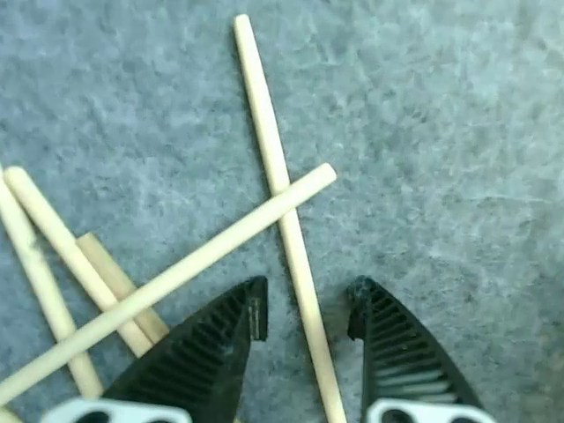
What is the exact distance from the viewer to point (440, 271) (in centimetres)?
12.3

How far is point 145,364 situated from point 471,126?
106 mm

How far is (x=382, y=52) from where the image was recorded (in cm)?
11.0

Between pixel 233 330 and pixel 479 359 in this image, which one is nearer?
pixel 233 330

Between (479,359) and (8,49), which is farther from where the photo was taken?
(479,359)

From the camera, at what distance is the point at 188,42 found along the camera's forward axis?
106mm

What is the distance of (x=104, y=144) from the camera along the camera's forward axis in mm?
109

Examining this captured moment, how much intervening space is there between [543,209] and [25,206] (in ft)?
0.489

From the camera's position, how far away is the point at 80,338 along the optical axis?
11.0cm

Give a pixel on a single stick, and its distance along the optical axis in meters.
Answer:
(282, 204), 0.111 meters

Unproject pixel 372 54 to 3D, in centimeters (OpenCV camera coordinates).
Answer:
(2.2, -4.3, 11.0)

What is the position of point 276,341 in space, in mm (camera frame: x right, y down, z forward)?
(-5, 40, 124)

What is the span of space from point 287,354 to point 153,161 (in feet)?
0.233

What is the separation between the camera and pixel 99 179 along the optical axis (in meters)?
0.111

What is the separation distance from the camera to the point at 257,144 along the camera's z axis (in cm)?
11.2

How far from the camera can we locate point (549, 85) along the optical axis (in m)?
0.114

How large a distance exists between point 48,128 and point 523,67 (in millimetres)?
133
